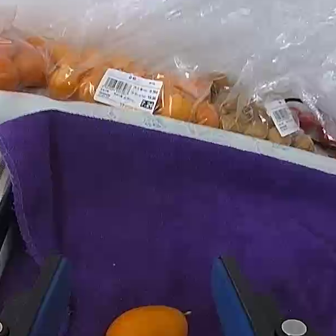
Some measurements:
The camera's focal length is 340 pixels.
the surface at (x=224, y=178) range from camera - 252 mm.
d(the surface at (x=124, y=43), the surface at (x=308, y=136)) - 216 mm.
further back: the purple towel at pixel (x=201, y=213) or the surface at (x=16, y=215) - The purple towel at pixel (x=201, y=213).
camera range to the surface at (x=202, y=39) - 343 mm.
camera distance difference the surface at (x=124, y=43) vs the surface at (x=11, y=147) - 143 mm.
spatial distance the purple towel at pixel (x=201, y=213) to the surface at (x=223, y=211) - 18 mm.
